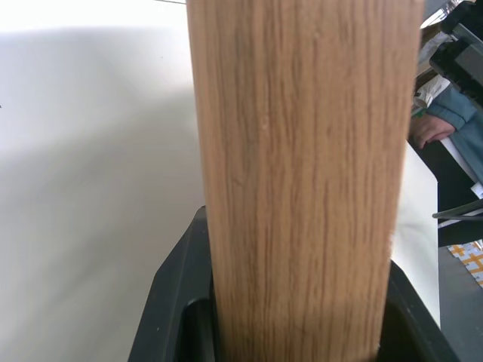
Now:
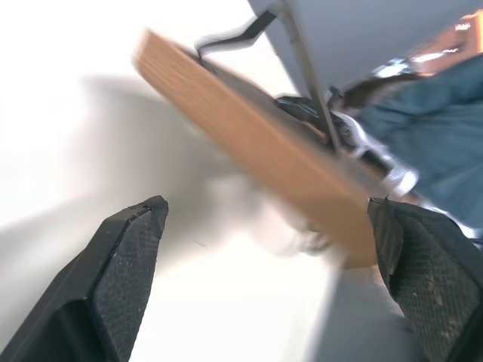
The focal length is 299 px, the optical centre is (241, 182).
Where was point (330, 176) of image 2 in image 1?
moved
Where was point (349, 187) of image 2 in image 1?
moved
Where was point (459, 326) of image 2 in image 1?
on the gripper
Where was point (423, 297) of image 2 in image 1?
on the gripper
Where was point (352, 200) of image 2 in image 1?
moved
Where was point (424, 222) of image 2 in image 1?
on the gripper
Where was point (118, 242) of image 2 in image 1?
on the gripper
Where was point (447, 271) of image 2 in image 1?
on the gripper
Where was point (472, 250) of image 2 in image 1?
on the gripper
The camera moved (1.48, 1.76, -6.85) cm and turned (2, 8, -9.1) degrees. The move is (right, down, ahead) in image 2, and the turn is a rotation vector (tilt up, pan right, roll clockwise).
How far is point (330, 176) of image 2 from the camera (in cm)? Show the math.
Match in image 1: it moved, so can't triangulate
Estimated depth: about 10.3 cm
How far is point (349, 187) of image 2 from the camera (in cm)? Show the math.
Match in image 1: it moved, so can't triangulate
Estimated depth: about 10.4 cm
